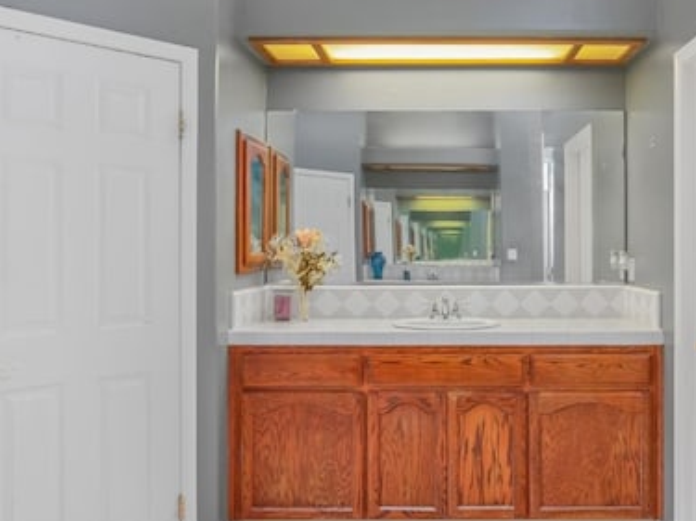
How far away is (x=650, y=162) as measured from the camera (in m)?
3.29

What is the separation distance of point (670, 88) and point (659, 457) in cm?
158

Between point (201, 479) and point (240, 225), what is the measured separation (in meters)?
1.09

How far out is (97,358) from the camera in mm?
2852

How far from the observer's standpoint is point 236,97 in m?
3.42

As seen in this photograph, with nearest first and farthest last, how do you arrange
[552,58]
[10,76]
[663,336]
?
[10,76], [663,336], [552,58]

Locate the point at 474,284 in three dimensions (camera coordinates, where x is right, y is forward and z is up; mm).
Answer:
(663, 3898, -126)

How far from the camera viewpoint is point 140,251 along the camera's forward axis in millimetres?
2933

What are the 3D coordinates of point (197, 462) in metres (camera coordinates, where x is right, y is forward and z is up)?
(-0.59, 3.10, -0.80)

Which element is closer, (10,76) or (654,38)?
(10,76)

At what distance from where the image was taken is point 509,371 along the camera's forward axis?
10.5ft

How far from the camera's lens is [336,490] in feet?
10.9

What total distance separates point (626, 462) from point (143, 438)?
199 cm

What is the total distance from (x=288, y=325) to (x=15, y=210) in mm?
1316

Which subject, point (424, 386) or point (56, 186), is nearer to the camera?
point (56, 186)

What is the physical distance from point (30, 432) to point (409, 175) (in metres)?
2.12

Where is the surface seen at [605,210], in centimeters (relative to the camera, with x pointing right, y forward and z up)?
(132, 372, 26)

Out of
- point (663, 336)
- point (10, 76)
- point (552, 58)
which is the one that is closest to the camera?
point (10, 76)

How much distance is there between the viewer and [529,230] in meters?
3.85

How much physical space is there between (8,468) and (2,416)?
6.9 inches

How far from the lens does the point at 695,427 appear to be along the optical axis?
2.87 m

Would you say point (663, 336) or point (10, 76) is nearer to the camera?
point (10, 76)

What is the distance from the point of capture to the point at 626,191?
3666 mm
